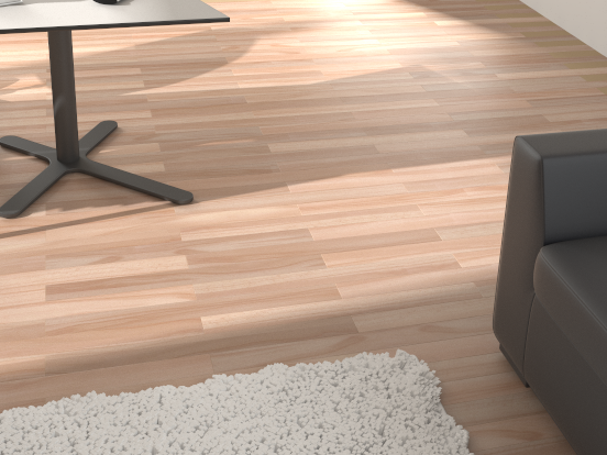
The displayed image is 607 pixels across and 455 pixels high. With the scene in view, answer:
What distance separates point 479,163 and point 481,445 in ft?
5.18

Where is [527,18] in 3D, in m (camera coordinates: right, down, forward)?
(1.30, -1.21, 5.44)

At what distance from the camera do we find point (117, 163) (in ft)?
12.0

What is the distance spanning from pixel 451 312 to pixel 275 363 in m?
0.57

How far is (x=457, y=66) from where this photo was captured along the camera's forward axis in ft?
15.4

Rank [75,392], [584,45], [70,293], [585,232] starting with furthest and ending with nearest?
[584,45], [70,293], [75,392], [585,232]

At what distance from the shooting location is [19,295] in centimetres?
289

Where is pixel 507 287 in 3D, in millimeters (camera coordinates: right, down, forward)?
(528, 154, 2513)

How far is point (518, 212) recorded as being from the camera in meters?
2.40

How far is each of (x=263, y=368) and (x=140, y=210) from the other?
95 centimetres

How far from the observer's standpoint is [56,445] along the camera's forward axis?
2312 millimetres

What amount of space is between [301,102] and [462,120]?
2.31ft

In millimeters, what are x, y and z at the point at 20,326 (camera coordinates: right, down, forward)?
(-768, 264, 2760)

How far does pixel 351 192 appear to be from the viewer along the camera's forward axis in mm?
3488

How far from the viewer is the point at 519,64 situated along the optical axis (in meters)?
4.74

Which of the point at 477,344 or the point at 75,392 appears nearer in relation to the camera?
the point at 75,392

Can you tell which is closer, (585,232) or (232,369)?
(585,232)

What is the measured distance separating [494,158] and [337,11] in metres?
2.01

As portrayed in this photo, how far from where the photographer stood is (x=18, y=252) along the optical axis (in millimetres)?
3096

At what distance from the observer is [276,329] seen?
2.77 m

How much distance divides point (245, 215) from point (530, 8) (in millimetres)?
3053

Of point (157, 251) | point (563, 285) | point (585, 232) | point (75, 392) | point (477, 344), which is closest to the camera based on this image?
point (563, 285)

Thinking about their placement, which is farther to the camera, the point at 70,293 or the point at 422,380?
the point at 70,293
